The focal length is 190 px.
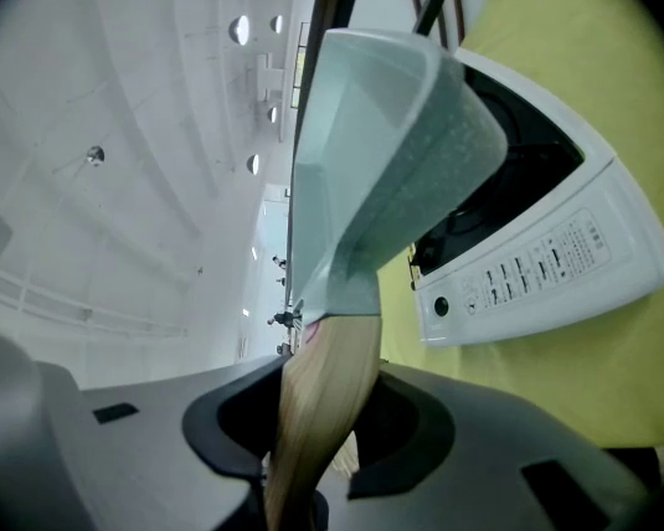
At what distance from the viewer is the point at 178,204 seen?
3372mm

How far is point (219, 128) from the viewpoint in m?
3.94

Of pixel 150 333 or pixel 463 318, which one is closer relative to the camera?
pixel 463 318

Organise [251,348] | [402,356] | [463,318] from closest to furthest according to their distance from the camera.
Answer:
[463,318] → [402,356] → [251,348]

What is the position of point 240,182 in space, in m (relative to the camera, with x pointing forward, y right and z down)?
(5.441, -2.999, -2.736)

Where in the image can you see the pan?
[375, 159]

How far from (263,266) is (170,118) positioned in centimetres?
524.4

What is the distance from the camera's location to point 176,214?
11.200ft

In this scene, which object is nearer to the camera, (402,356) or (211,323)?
(402,356)

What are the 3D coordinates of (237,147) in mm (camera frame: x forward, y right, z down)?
(5003, -2999, -3852)

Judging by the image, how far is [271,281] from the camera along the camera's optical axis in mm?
6690

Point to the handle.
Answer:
[325, 383]

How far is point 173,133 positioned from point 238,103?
9.394 feet

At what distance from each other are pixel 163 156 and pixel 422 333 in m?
4.66

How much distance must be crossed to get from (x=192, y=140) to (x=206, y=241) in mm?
2648

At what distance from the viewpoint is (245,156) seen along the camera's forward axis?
218.82 inches

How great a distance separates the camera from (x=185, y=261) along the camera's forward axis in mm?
3999

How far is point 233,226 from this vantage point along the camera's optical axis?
16.999ft

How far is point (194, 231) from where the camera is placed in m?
4.24

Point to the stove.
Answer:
(541, 258)
